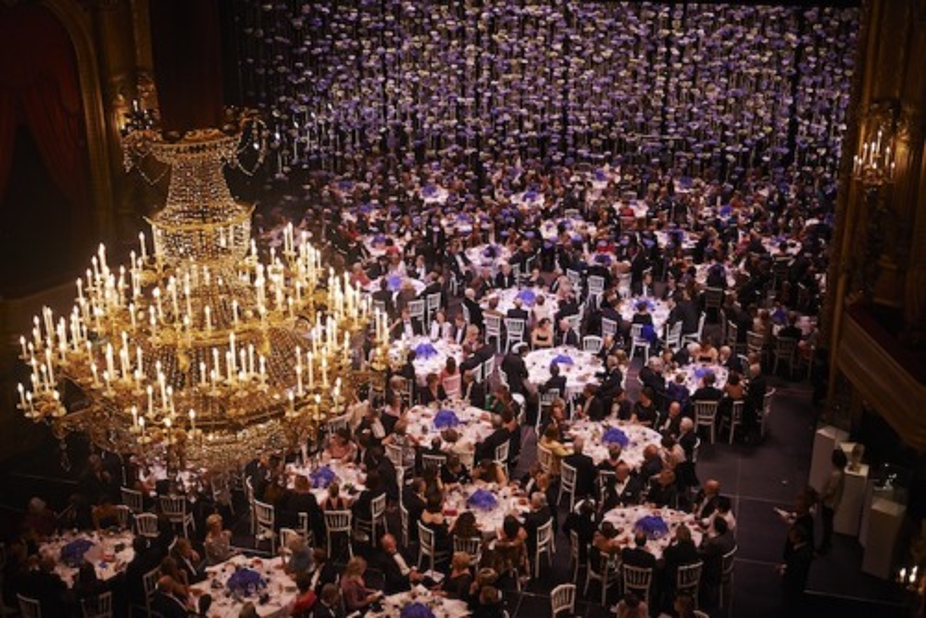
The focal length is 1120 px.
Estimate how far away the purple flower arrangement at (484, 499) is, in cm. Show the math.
Opposite edges: (466, 500), (498, 500)
Real size ≈ 39.1 cm
Size in pixels = 498 - 466 = 32 px
Distance = focal length × real size / size in pixels = 1120 × 39.1 / 32 = 1368.5 cm
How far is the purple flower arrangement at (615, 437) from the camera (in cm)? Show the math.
Opposite edges: (602, 433), (628, 439)
Real size ≈ 35.9 cm
Size in pixels = √((628 - 602)² + (439 - 433)²) = 27 px
Distance = focal length × real size / size in pixels = 1120 × 35.9 / 27 = 1489.2 cm
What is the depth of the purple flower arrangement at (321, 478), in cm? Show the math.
Opposite edges: (309, 476), (337, 476)
Real size ≈ 35.1 cm
Size in pixels = 337 - 309 = 28 px
Distance = focal length × real size / size in pixels = 1120 × 35.1 / 28 = 1404.0 cm
